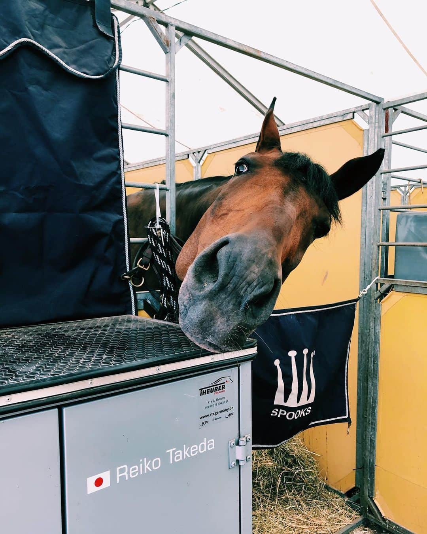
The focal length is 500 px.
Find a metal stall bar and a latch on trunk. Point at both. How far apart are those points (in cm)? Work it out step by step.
Metal stall bar: at (369, 328), depth ~ 270.2 cm
Latch on trunk: at (239, 451), depth ~ 136.6 cm
Gap in the image plane ~ 78.2 cm
Depth gap = 270.2 - 136.6 = 133.6 cm
Straight-line distance = sqrt(gap in the image plane**2 + depth gap**2) = sqrt(78.2**2 + 133.6**2) = 154.8 cm
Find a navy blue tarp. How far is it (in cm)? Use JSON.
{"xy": [301, 371], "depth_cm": 221.4}
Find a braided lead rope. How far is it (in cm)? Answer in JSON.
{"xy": [164, 265], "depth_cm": 177.0}
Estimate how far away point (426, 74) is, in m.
3.28
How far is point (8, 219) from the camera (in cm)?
160.1
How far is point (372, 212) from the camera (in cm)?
263.9
